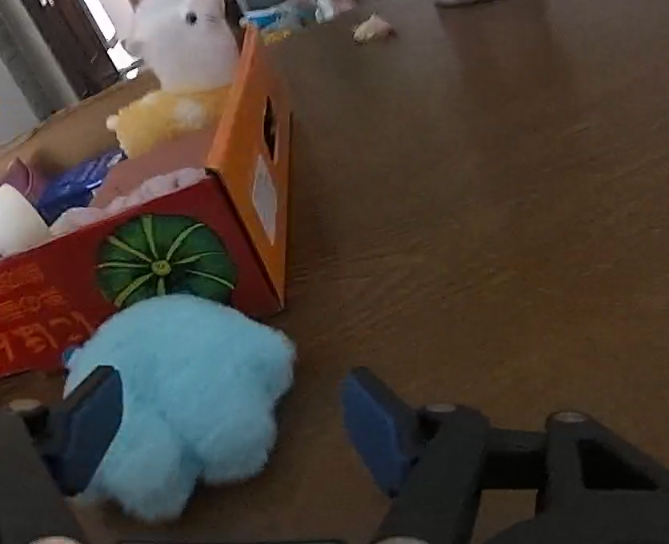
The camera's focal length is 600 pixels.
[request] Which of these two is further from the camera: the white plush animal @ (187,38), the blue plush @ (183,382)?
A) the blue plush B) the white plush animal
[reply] B
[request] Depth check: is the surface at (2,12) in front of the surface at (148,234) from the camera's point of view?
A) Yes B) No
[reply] B
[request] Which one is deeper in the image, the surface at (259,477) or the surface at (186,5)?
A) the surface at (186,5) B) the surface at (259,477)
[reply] A
